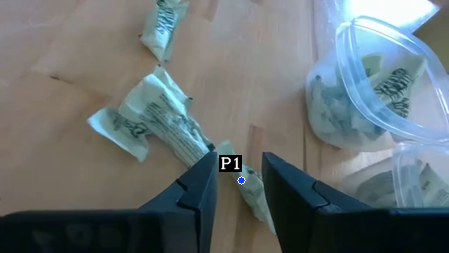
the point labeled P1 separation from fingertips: 1 inch
